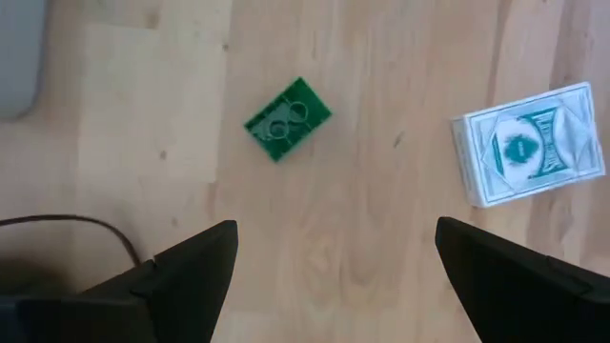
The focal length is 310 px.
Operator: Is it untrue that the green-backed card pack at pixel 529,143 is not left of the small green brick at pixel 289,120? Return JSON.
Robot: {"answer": "no"}
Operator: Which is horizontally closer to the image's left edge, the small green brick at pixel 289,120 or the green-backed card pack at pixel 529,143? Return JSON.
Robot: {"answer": "the small green brick"}
